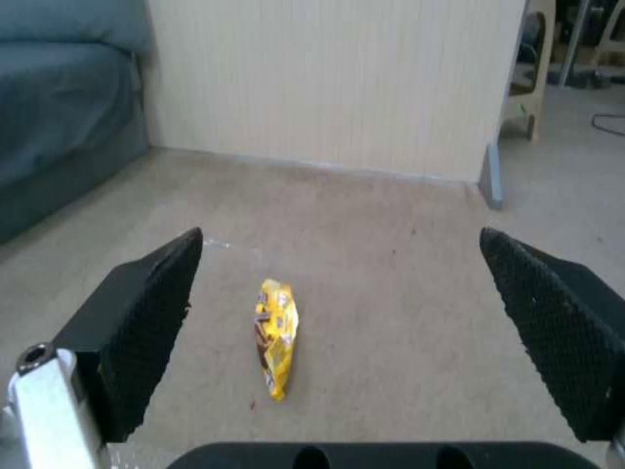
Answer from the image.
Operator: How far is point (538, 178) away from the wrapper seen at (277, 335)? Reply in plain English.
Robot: The segment joining point (538, 178) and the wrapper seen at (277, 335) has a length of 40.5 inches.
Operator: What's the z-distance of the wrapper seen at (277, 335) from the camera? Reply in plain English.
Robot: The camera is separated from the wrapper seen at (277, 335) by 21.8 inches.
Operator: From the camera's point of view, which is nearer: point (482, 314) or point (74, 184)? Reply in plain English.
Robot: Checking point (482, 314) against point (74, 184), the one with less depth is point (482, 314).
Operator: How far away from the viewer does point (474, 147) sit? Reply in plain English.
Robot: In camera coordinates, point (474, 147) has a depth of 39.0 inches.
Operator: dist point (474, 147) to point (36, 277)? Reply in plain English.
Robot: Measured point to point, point (474, 147) and point (36, 277) are 46.8 inches apart.
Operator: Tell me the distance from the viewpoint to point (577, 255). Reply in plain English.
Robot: In camera coordinates, point (577, 255) has a depth of 30.0 inches.
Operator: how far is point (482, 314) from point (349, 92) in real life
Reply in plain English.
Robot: The distance from point (349, 92) to point (482, 314) is 25.2 inches.
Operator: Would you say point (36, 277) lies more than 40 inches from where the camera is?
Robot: no
